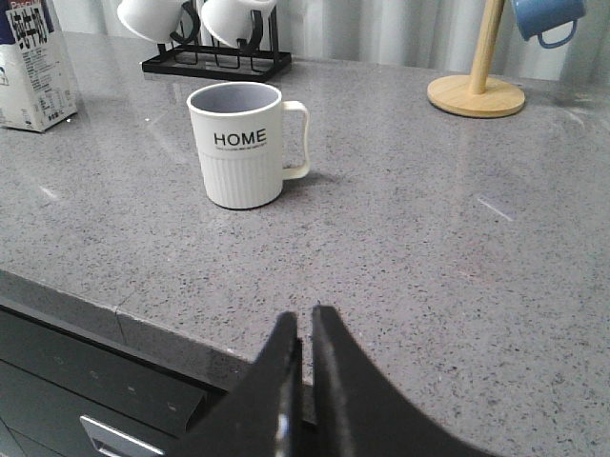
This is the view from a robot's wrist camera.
The camera's distance to the spot at [512, 388] comes out to 25.7 centimeters.
In camera coordinates, the spot at [287, 375] has a depth of 8.3 centimeters.
The spot at [538, 267] has a depth from the camera of 34.1 centimeters.
The depth at the spot at [589, 261] is 34.4 centimeters.
Out of the spot at [551, 325] and the spot at [329, 192], the one further from the camera is the spot at [329, 192].
The spot at [466, 257] lies at roughly 35.3 centimeters from the camera.
